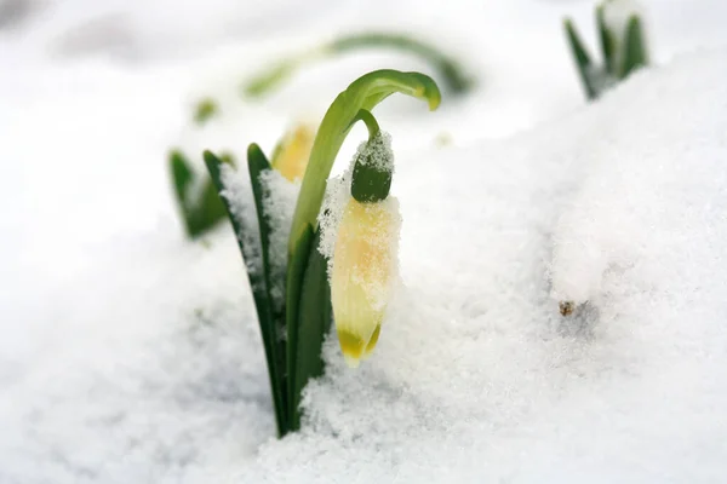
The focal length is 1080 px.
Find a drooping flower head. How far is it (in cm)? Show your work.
Pixel: (365, 251)
Edges: (353, 367), (372, 117)
Size in the image = √((372 - 353)² + (367 - 117)²) = 251 px
Actual size ≈ 4.6 cm
Depth = focal length · actual size / size in the image = 1080 · 4.6 / 251 = 19.8 cm
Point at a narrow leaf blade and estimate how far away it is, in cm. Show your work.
Pixel: (257, 294)
Edges: (213, 154), (286, 430)
Size in the image = √((286 - 213)² + (430 - 154)²) = 285 px
Actual size ≈ 6.0 cm
Depth = focal length · actual size / size in the image = 1080 · 6.0 / 285 = 22.7 cm
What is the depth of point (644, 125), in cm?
24.2
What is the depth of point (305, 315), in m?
0.218
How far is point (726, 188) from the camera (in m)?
0.217
